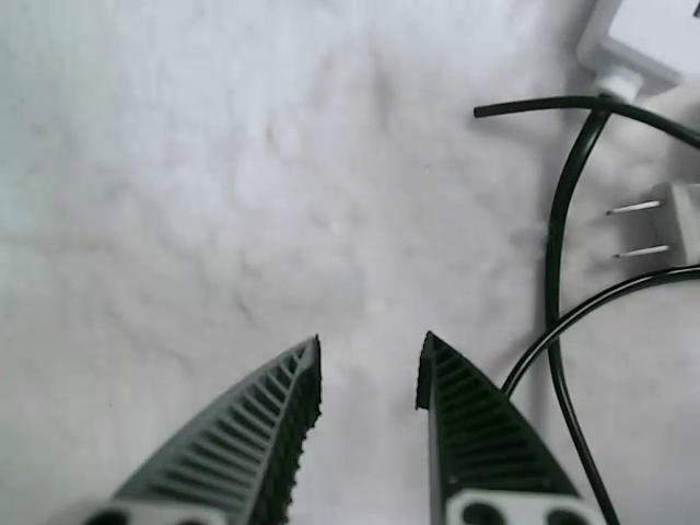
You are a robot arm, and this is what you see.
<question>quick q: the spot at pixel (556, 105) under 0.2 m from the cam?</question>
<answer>yes</answer>
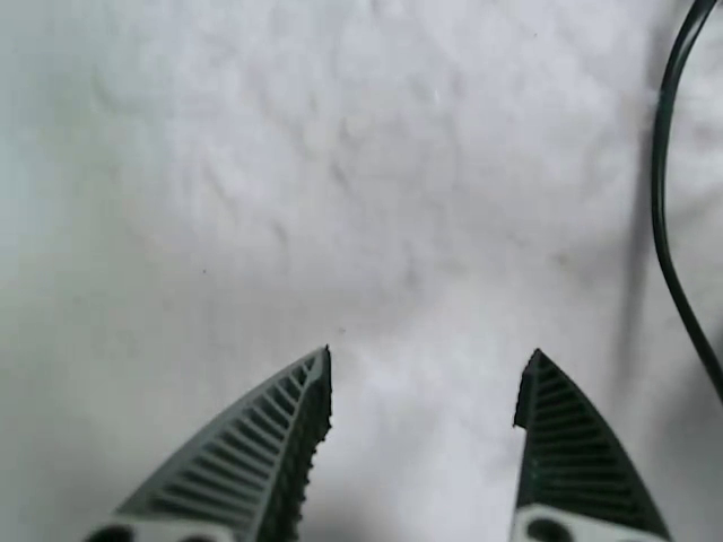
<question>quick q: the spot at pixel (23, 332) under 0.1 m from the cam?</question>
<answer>no</answer>
